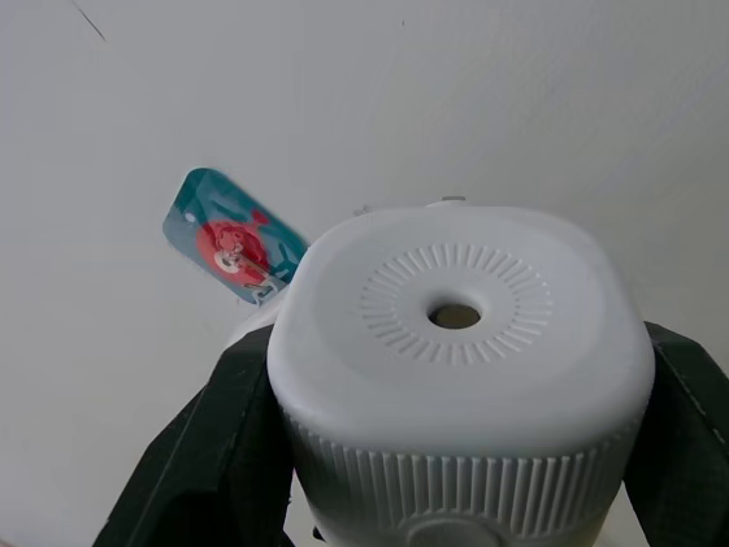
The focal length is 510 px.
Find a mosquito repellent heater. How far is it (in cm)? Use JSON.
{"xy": [460, 354], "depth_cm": 7.0}
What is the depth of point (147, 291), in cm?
34.1
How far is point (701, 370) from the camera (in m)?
0.070
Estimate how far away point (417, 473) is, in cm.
6.4
